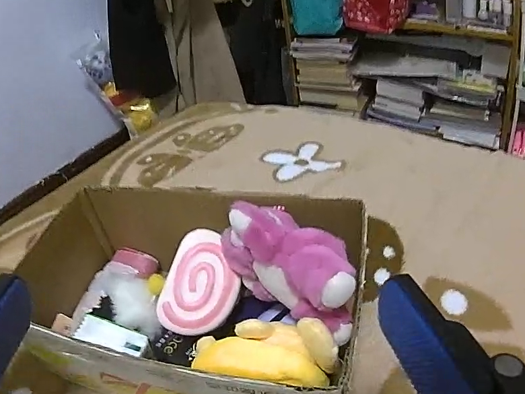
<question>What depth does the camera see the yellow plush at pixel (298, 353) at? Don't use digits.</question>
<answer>twenty centimetres</answer>
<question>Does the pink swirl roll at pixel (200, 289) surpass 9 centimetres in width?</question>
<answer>no</answer>
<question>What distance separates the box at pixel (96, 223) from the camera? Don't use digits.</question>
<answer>thirty-eight centimetres</answer>
